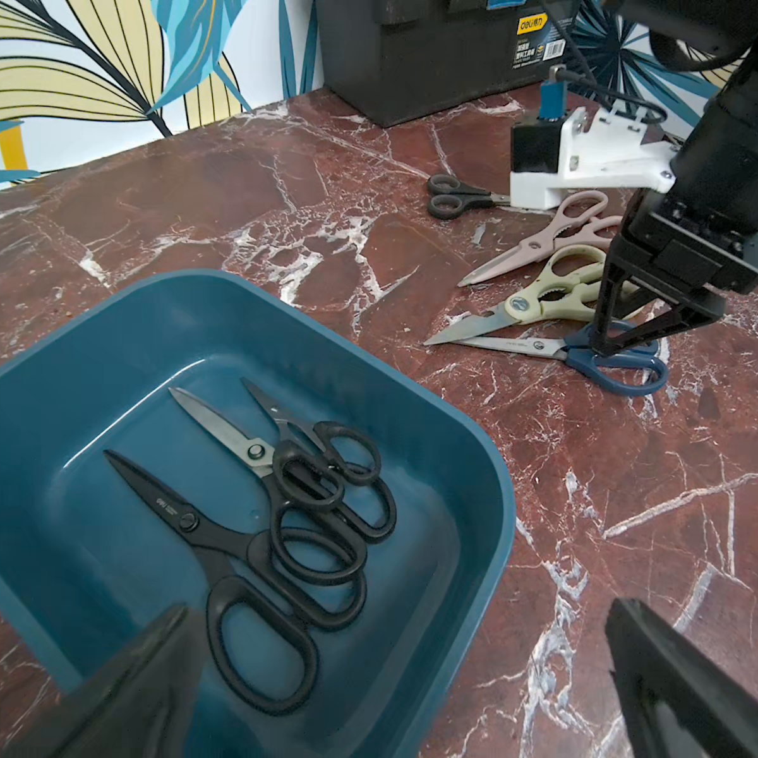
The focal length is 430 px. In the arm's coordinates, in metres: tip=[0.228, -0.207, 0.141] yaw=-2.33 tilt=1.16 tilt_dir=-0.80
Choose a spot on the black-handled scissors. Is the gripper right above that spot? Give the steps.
Black-handled scissors: at (457, 196)
Where the gripper would land: (385, 684)
Error right in the picture ≈ 0.065 m
Error up in the picture ≈ 0.382 m
Picture right, in the arm's axes = (cos(yaw), sin(yaw)) = (cos(-2.33), sin(-2.33)) = (-0.688, -0.725)
Picture up, in the arm's axes = (-sin(yaw), cos(yaw)) = (0.725, -0.688)
Move = error right × picture right + error up × picture up = 0.065 × (-0.688, -0.725) + 0.382 × (0.725, -0.688) = (0.232, -0.310) m
Target = tip + move = (0.228, -0.207) + (0.232, -0.310) = (0.460, -0.517) m
Length of the move = √(0.232² + (-0.310)²) = 0.387 m
Lined up (within 0.02 m)? 0.387 ≥ 0.02, so no
